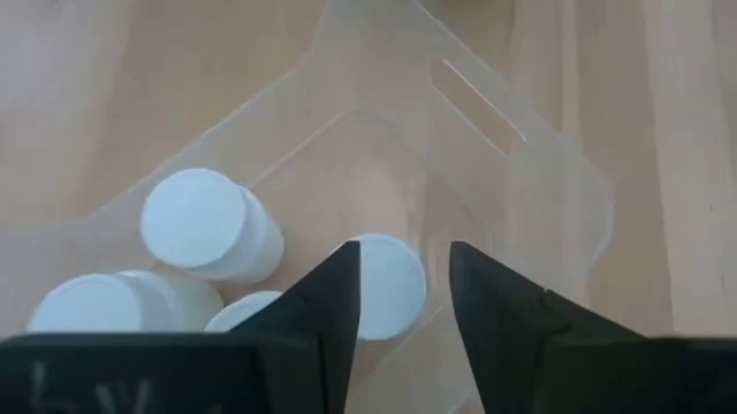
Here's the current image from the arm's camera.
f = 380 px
Question: Is the cap at (196, 207) on the left or right of the gripper as seen in the photo?
Answer: left

Question: how far forward must the claw go to be level with the cap at (196, 207)
(in centimeters) No need to be exact.
Answer: 3 cm

Question: Please tell me how far I should go up or down in the gripper's frame to center on the cap at (196, 207). (in centimeters) No need to be exact.
Answer: 1 cm up

